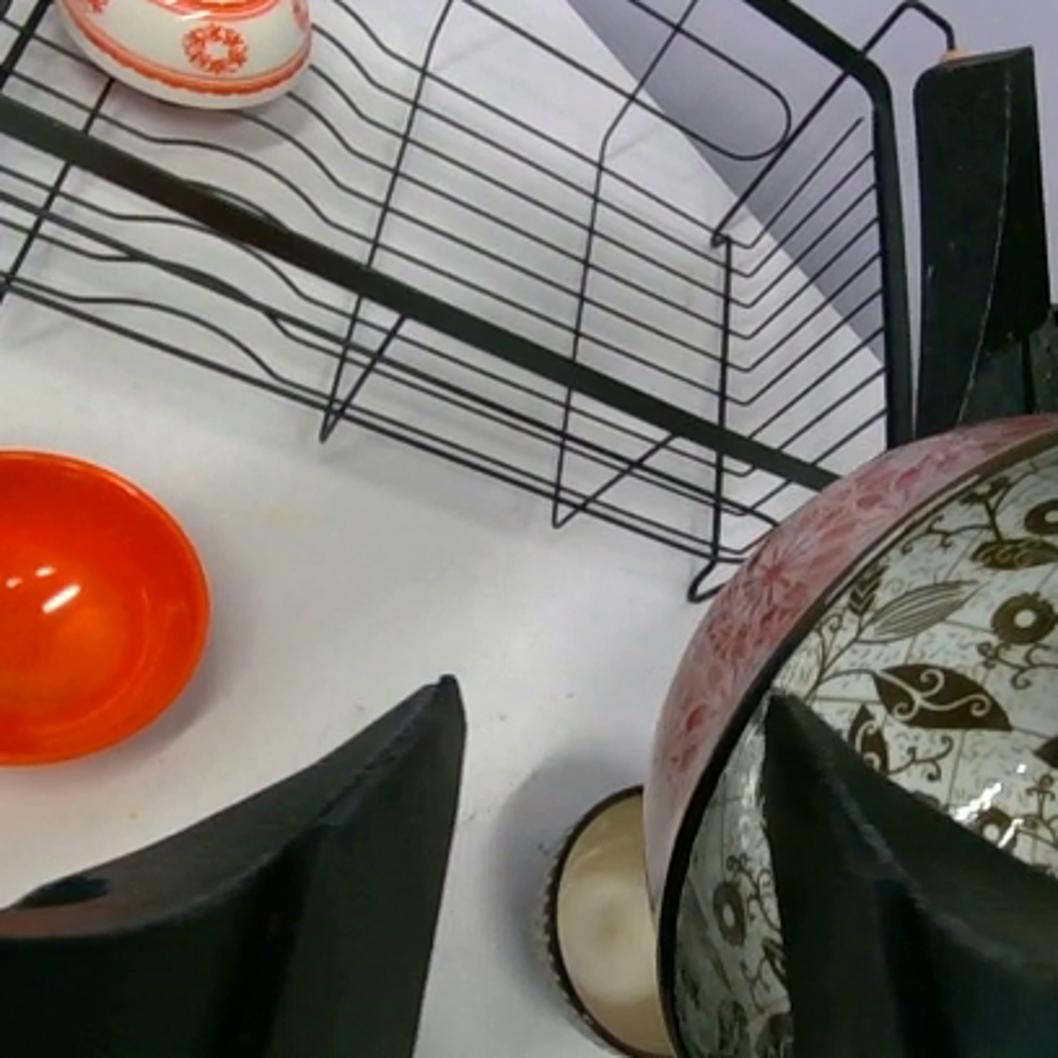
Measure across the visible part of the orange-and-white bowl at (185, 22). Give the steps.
Real size ≈ 10.5 cm
Opposite edges: (71, 37), (309, 37)
Size in pixels = 309 - 71 = 238 px
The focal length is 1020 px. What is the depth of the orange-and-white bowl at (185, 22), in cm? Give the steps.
Depth = focal length × real size / size in pixels = 1020 × 10.5 / 238 = 45.0 cm
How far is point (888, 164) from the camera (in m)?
0.566
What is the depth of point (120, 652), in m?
0.371
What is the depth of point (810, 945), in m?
0.099
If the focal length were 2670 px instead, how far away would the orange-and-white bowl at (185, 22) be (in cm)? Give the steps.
Depth = focal length × real size / size in pixels = 2670 × 10.5 / 238 = 117.8 cm
